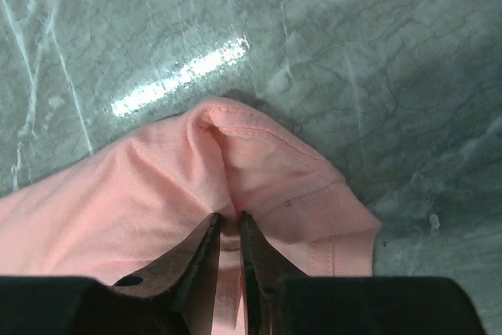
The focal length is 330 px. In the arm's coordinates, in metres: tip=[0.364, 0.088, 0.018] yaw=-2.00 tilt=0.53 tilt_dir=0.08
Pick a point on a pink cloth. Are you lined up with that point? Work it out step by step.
Pink cloth: at (105, 216)
Going straight down, the gripper lands at: (229, 221)
Offset right in the picture ≈ -0.061 m
Offset up in the picture ≈ -0.003 m
Picture right, in the arm's axes = (cos(yaw), sin(yaw)) = (cos(-2.00), sin(-2.00)) = (-0.416, -0.909)
Picture up, in the arm's axes = (-sin(yaw), cos(yaw)) = (0.909, -0.416)
Move = offset right * picture right + offset up * picture up = -0.061 * (-0.416, -0.909) + (-0.003) * (0.909, -0.416) = (0.023, 0.057) m
Target = tip + move = (0.364, 0.088) + (0.023, 0.057) = (0.387, 0.145) m
Length of the move = sqrt(0.023^2 + 0.057^2) = 0.061 m
Lined up (within 0.02 m)? 0.061 >= 0.02, so no
